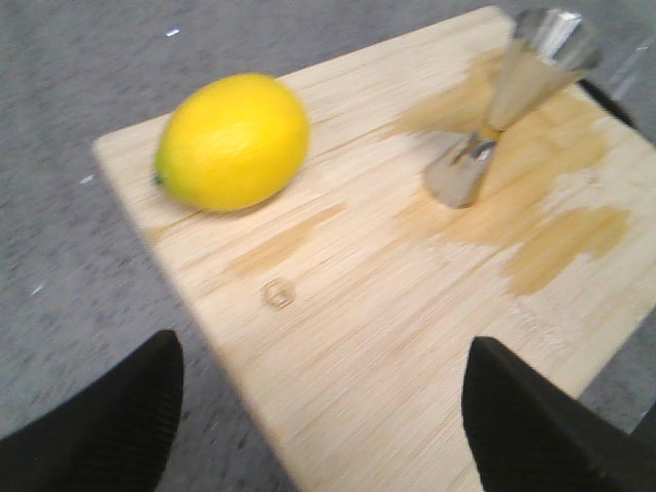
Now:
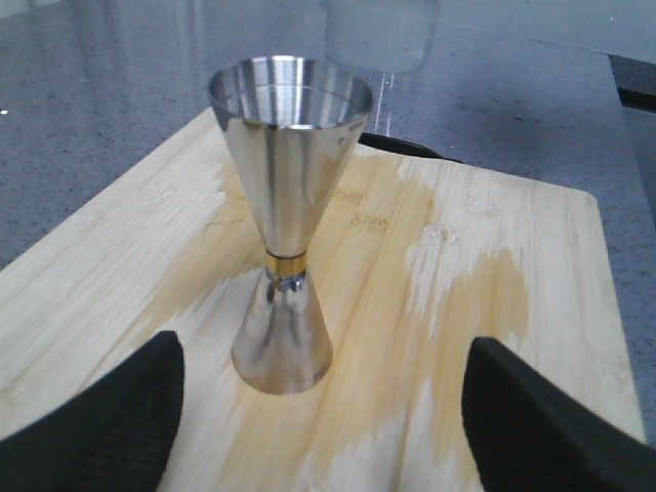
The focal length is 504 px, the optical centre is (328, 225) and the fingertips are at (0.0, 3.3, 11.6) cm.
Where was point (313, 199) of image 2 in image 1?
[526, 106]
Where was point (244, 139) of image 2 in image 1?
[516, 54]
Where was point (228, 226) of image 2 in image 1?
[456, 98]
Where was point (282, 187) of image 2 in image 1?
[518, 90]
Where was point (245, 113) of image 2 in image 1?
[528, 38]
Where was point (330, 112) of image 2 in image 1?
[569, 60]
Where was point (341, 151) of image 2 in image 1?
[558, 86]
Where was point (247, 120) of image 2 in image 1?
[526, 43]
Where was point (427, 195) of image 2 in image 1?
[603, 149]
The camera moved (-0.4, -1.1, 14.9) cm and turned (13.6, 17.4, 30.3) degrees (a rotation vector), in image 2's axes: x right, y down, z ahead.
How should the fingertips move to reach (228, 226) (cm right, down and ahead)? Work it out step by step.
Match in image 1: (456, 98)
Lens distortion: small
Corrected for the turn = (456, 98) rotated by (-13.6, -17.4, -30.3) degrees = (258, 211)
Parallax in x = 258 - 228 = 30 px
Pixels from centre = 258 - 328 = -70 px
Depth = (focal length * move right - pixels from centre * move ahead) / parallax = (504 * (-0.4) - (-70) * 14.9) / 30 = (-201.6 - (-1043)) / 30 = 841.4 / 30 = 28.0 cm
Right of the camera = (x - centre x) * depth / focal length = (228 - 328) * 28.0 / 504 = -5.6 cm
Down from the camera = (y - centre y) * depth / focal length = (226 - 225) * 28.0 / 504 = 0.1 cm
From the fingertips = (right, down, depth) - fingertips = (-5.6, 0.1, 28.0) - (0.0, 3.3, 11.6) = (-5.6, -3.2, 16.4) cm
Would the fingertips close on that exact spot? no
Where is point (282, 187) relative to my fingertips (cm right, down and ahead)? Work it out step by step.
Match in image 1: (518, 90)
Lens distortion: small, but the point shifts too little to triangulate reliably
Estimated depth ≈ 13.8 cm
Right of the camera = (x - centre x) * depth / focal length = (282 - 328) * 13.8 / 504 = -1.3 cm
Down from the camera = (y - centre y) * depth / focal length = (187 - 225) * 13.8 / 504 = -1.0 cm
From the fingertips = (right, down, depth) - fingertips = (-1.3, -1.0, 13.8) - (0.0, 3.3, 11.6) = (-1.3, -4.3, 2.2) cm
Would the fingertips close on that exact spot? no
